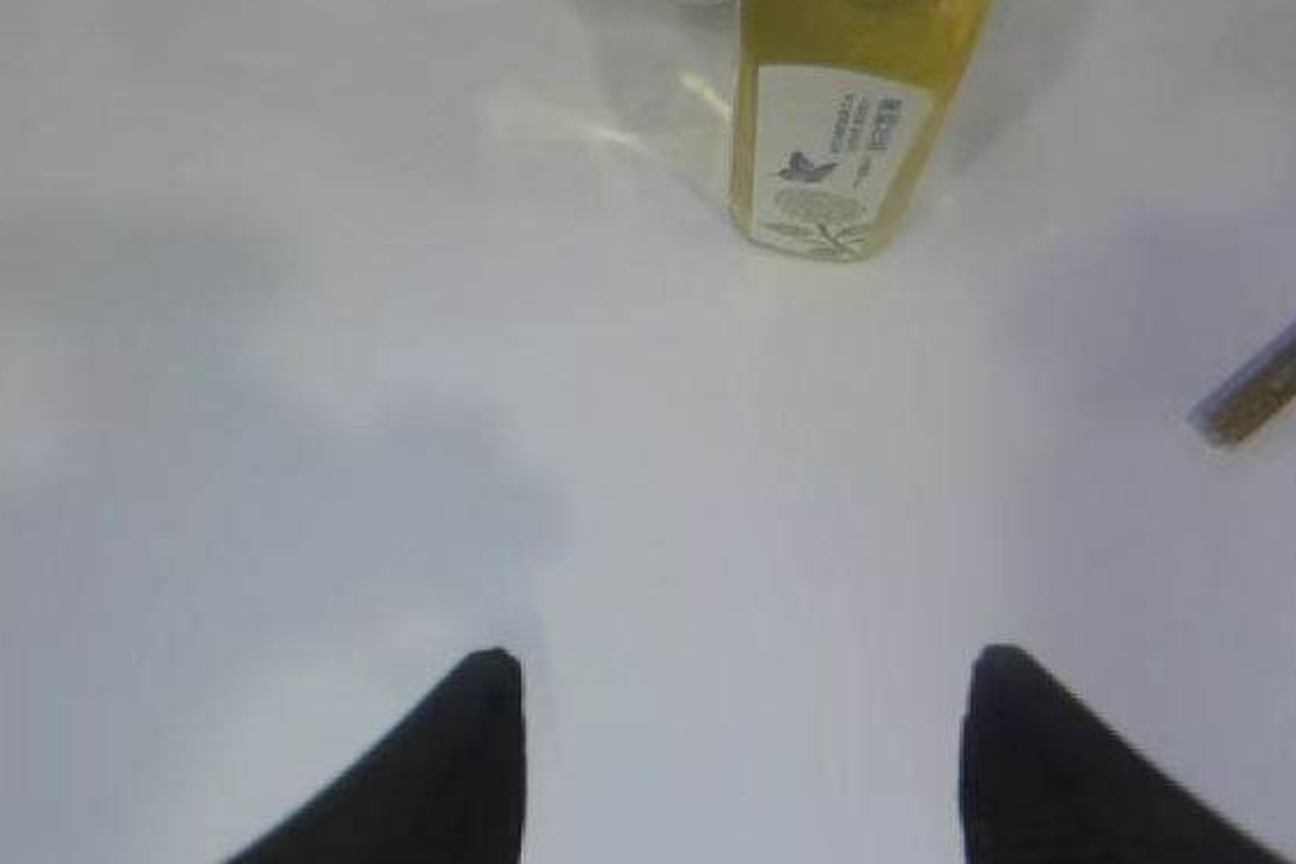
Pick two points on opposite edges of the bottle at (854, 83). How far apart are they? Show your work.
Physical span ≈ 5.5 cm
Edges: (738, 77), (959, 90)
Span in pixels = √((959 − 738)² + (90 − 77)²) = 221 px
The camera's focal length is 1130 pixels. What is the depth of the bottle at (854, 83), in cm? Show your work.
Depth = focal length × physical span / span in pixels = 1130 × 5.5 / 221 = 28.1 cm
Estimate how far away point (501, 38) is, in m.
0.402
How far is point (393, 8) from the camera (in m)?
0.404
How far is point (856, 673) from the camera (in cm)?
36.2
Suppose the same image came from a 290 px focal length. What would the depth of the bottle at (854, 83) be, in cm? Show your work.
Depth = focal length × physical span / span in pixels = 290 × 5.5 / 221 = 7.2 cm
